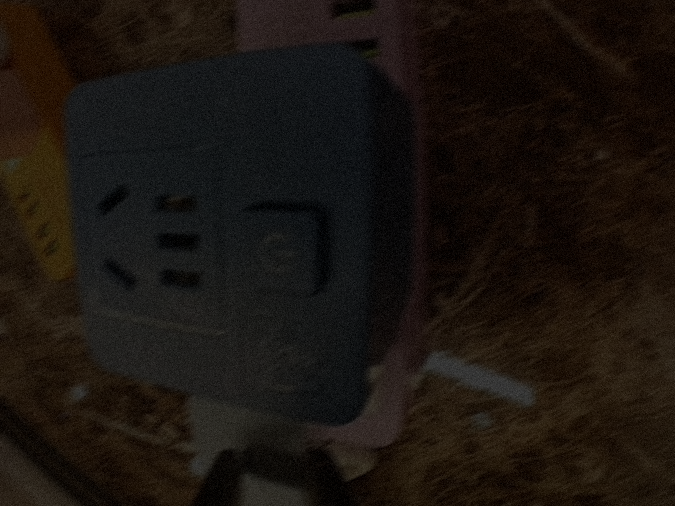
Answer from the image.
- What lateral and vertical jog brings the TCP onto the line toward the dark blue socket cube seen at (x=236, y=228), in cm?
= left 1, up 6
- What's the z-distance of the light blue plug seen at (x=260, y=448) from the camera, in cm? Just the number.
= 9
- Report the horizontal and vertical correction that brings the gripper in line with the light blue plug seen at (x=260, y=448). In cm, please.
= left 0, up 1
